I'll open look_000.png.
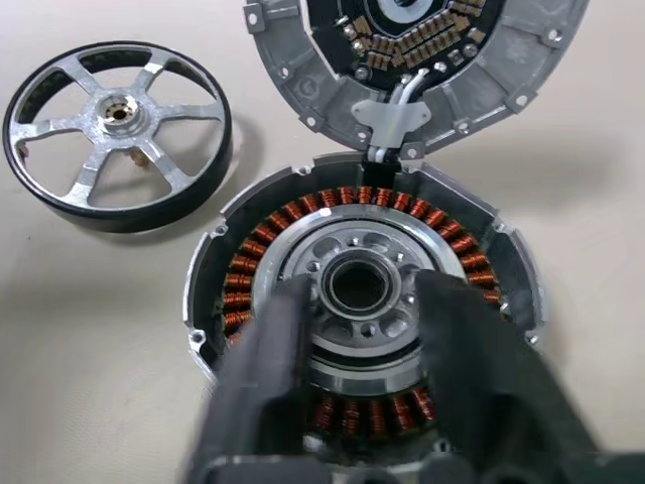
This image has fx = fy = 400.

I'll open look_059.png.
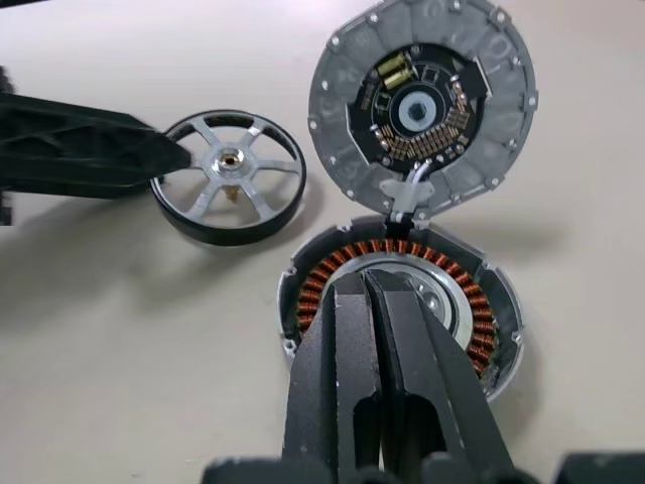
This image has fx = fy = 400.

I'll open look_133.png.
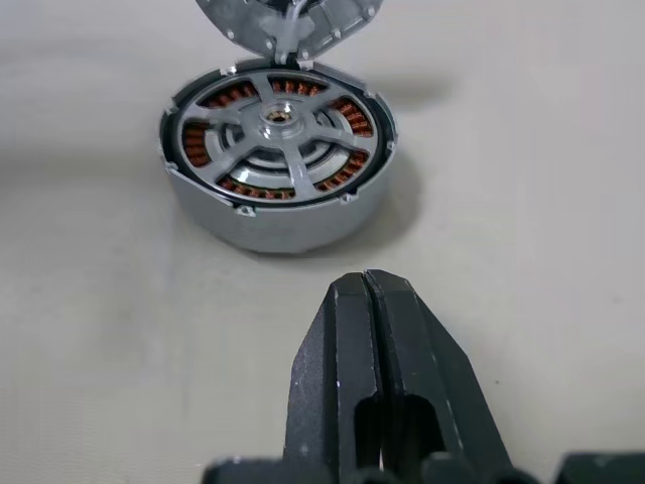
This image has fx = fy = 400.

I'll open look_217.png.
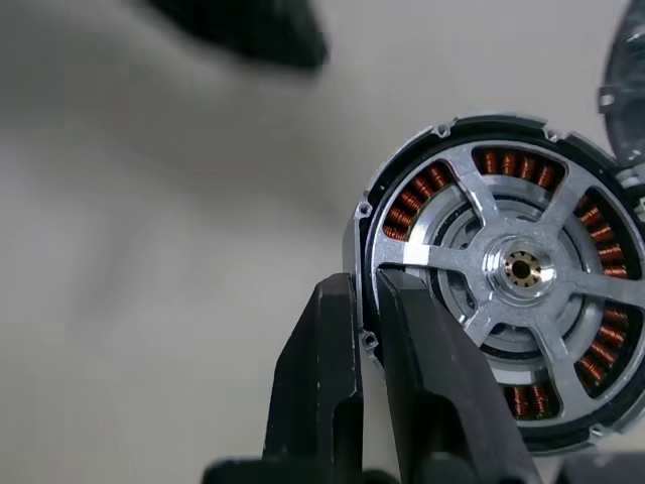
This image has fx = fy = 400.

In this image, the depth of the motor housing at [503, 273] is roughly 3.8 inches.
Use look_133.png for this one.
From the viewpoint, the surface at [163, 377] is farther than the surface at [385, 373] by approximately 2.6 inches.
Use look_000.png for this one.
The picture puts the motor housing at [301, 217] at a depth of 4.6 inches.
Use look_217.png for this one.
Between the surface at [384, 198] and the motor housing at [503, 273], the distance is 1.4 inches.
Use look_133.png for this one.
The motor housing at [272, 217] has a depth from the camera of 5.7 inches.
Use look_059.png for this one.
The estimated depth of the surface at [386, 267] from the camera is 6.4 inches.
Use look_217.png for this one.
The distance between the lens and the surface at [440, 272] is 4.0 inches.
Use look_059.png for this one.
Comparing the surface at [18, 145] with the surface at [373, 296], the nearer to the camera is the surface at [373, 296].
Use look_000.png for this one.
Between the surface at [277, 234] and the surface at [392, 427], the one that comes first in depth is the surface at [392, 427].
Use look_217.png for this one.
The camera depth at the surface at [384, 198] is 4.0 inches.
